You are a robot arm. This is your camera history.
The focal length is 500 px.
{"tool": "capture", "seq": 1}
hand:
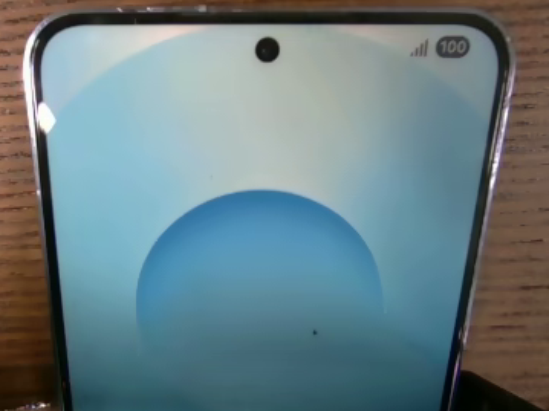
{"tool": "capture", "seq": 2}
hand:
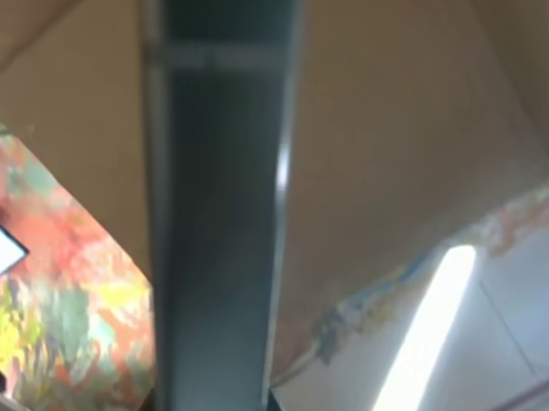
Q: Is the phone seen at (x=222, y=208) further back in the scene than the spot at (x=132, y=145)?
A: no
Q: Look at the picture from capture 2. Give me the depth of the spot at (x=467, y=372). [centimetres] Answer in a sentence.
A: It's 254.9 centimetres away.
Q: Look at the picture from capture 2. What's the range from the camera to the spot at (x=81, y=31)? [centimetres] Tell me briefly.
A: Roughly 83.1 centimetres from the viewpoint.
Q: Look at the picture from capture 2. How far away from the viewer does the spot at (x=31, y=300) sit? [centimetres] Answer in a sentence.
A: The camera is 251.5 centimetres from the spot at (x=31, y=300).
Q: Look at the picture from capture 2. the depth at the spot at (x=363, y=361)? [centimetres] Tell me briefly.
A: Estimated at 269.2 centimetres.
